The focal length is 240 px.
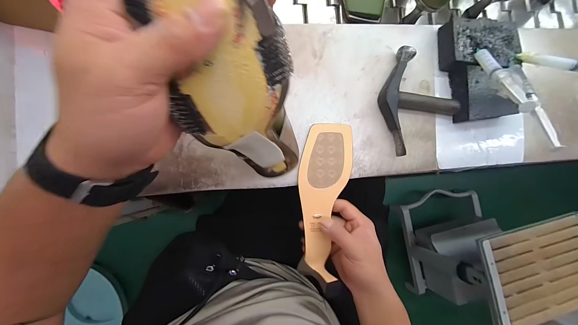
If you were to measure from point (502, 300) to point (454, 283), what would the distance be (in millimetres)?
214

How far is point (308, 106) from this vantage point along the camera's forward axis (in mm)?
378

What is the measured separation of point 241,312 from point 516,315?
0.96m

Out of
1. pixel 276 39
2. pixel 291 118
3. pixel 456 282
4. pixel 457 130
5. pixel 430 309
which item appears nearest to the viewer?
pixel 276 39

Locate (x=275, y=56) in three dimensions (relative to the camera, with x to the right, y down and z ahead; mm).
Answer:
(-8, -66, 152)

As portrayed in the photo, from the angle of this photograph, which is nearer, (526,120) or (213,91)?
(213,91)

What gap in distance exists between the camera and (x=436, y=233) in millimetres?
973

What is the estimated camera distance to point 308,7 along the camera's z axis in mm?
451

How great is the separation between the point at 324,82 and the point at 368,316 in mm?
357

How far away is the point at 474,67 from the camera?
388 mm

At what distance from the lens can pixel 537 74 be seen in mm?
467

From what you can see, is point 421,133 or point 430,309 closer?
point 421,133

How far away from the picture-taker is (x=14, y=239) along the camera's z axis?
0.569 ft

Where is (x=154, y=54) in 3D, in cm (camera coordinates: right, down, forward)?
(-6.3, -5.1, 11.5)

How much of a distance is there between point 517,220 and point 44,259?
1.43 m

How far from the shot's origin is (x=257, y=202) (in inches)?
19.82

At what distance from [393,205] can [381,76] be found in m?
0.84

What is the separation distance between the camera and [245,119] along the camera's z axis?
0.18 m

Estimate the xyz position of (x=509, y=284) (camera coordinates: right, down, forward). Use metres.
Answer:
(0.711, 0.393, 0.786)

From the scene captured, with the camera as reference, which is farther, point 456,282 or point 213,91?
point 456,282

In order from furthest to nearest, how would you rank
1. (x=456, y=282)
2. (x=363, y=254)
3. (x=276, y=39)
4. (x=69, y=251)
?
(x=456, y=282)
(x=363, y=254)
(x=69, y=251)
(x=276, y=39)

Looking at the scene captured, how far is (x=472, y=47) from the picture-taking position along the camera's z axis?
0.40 m

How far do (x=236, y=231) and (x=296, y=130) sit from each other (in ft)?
0.81
